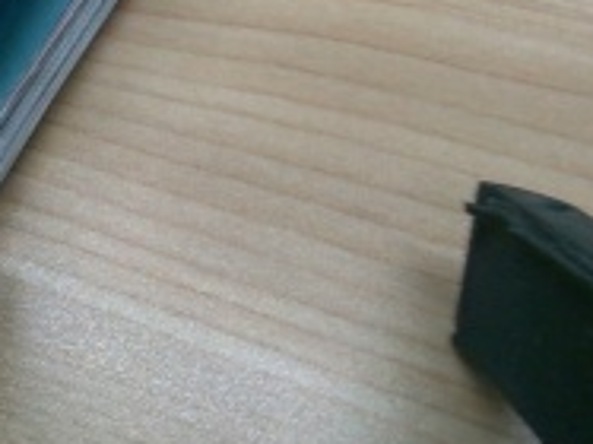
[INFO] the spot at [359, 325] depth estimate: 12cm.
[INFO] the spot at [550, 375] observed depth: 8cm.
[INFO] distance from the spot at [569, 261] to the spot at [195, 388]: 6cm.
